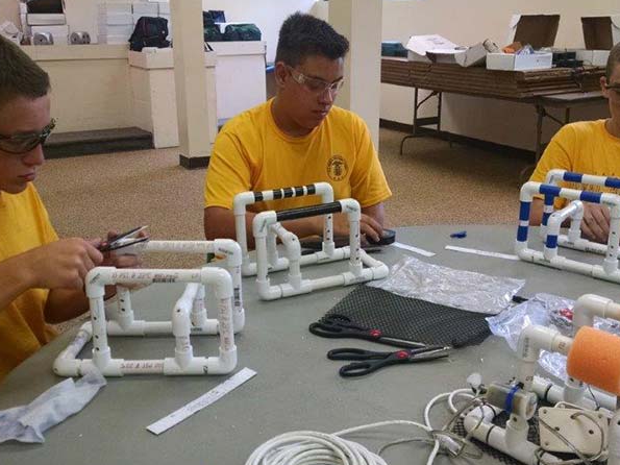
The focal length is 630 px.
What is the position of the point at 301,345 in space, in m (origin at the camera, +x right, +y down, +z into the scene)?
(-0.02, 0.21, 1.17)

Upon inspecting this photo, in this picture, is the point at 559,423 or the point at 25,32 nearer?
the point at 559,423

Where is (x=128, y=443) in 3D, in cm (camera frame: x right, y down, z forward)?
(-26, 30, 90)

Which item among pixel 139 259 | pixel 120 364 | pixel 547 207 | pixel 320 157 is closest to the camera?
pixel 120 364

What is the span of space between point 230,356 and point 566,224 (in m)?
1.13

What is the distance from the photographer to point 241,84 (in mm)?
7111

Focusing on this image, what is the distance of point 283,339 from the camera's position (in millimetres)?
1192

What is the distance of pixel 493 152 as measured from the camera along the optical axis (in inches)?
236

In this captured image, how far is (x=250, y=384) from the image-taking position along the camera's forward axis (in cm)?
104

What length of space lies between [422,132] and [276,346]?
5802mm

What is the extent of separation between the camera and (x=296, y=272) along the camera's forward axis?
1.36 metres

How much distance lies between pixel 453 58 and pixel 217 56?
280cm

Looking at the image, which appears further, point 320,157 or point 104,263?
point 320,157

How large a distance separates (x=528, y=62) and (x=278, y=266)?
3.45 m

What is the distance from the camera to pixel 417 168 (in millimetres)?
5496

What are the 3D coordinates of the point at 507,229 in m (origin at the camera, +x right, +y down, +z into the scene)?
(0.57, -0.01, 1.80)

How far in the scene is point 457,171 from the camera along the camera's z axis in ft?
17.6

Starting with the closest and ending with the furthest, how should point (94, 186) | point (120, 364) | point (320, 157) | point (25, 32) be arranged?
point (120, 364) → point (320, 157) → point (94, 186) → point (25, 32)

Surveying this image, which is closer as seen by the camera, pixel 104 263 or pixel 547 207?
pixel 104 263

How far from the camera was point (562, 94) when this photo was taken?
14.2ft

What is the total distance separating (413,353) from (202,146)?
460cm

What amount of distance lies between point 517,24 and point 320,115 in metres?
3.97

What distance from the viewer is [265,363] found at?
1.11 meters
